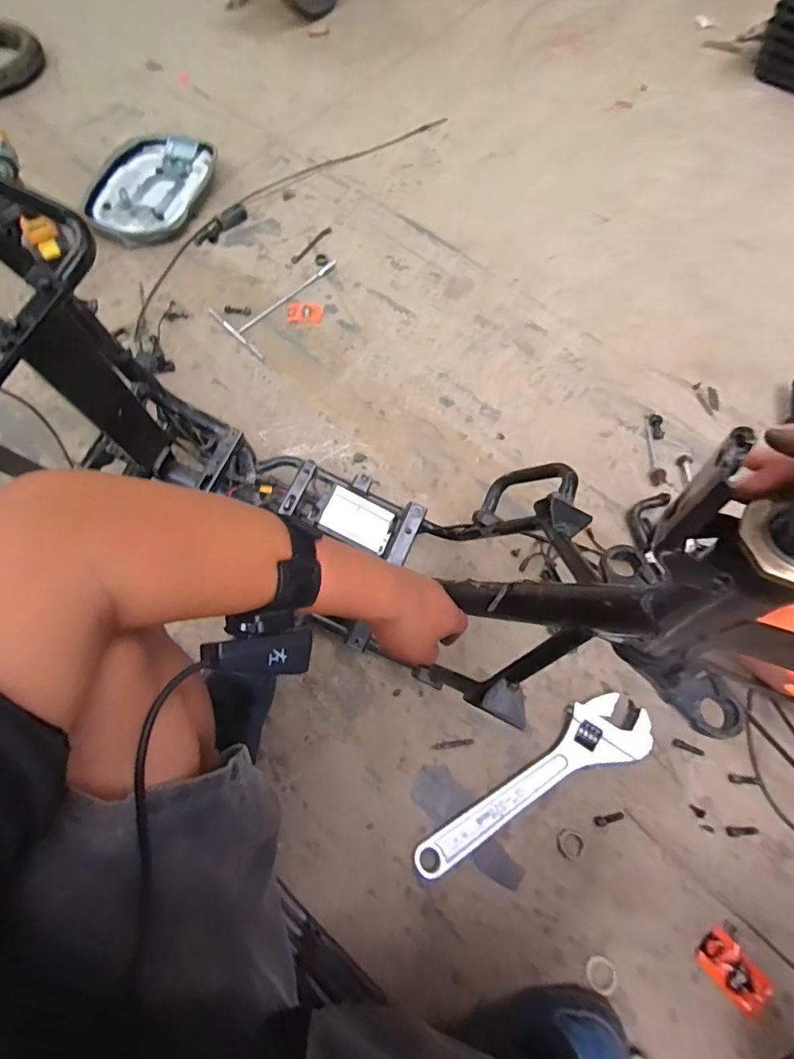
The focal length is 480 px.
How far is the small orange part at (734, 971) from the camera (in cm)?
55.2
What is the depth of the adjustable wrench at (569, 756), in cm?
62.6
